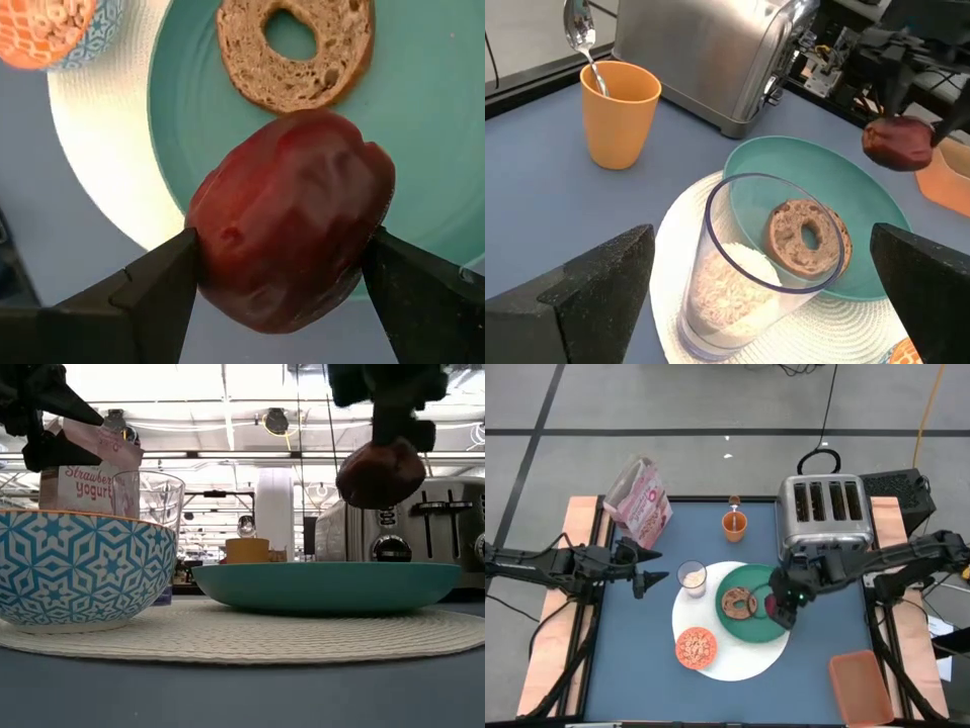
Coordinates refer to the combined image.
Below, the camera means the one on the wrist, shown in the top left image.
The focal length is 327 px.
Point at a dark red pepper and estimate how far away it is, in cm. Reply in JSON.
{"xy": [291, 218], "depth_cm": 8.9}
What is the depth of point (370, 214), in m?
0.095
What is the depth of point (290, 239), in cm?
8.9
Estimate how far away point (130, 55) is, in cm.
27.5
